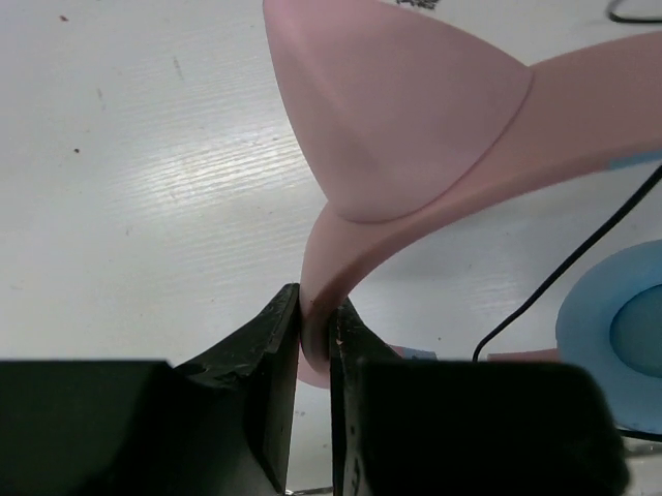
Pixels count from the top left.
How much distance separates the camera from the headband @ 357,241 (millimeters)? 97
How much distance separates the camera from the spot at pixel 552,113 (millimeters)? 75
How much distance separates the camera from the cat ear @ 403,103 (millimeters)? 75
